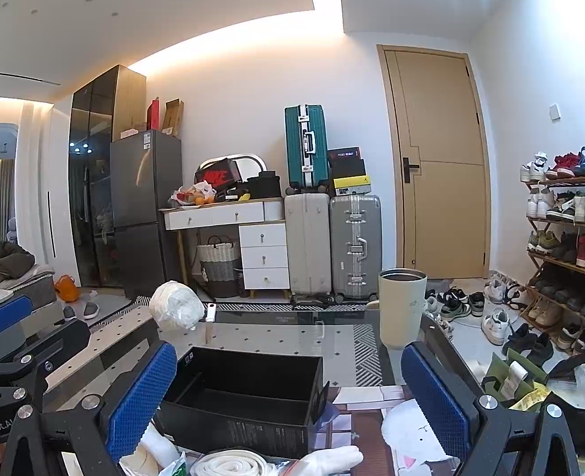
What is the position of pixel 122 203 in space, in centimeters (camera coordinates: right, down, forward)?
(-142.6, -32.4, 198.1)

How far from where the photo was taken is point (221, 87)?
7.330 feet

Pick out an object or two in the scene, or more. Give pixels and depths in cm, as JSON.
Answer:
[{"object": "coiled cream strap", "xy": [234, 472], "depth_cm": 16.6}, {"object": "cream tumbler", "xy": [401, 309], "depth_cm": 39.9}]

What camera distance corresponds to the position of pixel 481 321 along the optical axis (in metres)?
1.249

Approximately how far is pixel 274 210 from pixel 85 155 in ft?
6.841

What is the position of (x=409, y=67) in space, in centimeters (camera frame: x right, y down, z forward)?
(102.1, -154.3, 192.9)

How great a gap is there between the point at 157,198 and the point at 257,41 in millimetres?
1735

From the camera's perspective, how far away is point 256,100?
7.210ft

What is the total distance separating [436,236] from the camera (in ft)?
6.869

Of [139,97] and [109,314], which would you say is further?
[139,97]

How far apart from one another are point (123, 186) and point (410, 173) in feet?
7.770

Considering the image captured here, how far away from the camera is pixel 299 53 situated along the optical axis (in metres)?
2.079

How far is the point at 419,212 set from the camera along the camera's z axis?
6.879 ft

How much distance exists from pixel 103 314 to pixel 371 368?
2.097 m

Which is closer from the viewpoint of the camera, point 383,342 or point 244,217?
point 383,342

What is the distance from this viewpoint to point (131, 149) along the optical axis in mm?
1898

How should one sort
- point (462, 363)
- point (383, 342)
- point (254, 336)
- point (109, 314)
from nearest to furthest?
point (462, 363), point (383, 342), point (254, 336), point (109, 314)

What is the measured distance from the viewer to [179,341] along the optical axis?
1.591 ft
